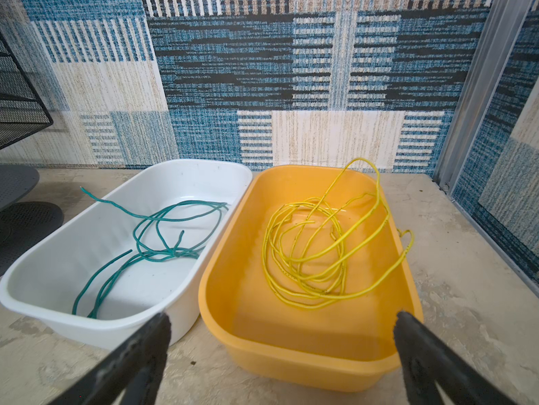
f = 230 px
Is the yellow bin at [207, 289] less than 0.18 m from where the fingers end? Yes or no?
yes

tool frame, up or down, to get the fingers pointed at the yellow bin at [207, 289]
down

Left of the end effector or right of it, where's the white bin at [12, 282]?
left

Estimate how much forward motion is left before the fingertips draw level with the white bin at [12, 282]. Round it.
about 8 cm

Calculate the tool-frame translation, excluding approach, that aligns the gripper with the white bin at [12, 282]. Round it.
left: 22 cm, then down: 5 cm

